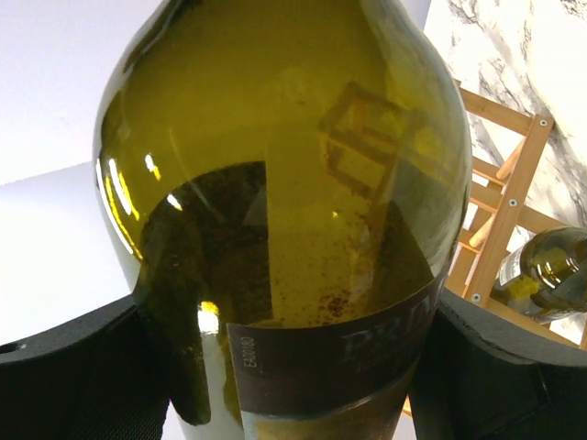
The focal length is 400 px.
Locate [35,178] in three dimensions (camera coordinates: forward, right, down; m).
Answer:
(0.788, -0.499, -0.081)

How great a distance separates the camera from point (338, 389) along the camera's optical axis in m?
0.071

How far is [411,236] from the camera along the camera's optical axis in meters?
0.061

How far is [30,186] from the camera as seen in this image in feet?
2.566

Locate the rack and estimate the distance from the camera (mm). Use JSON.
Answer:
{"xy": [507, 202], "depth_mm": 375}

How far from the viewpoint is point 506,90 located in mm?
472

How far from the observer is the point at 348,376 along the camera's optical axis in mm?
70

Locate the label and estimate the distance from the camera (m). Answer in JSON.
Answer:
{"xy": [333, 365], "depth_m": 0.066}

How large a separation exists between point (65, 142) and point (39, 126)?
5.5cm

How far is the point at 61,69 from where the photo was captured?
24.21 inches

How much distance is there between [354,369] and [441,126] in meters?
0.044

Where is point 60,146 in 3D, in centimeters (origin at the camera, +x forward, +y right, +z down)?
(75.2, -43.0, -13.6)

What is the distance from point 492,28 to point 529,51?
7.5 cm

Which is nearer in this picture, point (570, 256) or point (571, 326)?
point (570, 256)

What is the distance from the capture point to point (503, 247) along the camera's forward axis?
1.173 ft

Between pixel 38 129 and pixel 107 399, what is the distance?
761 mm

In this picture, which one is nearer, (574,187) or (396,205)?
(396,205)

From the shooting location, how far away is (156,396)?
0.109 metres

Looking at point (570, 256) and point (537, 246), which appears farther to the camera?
point (537, 246)
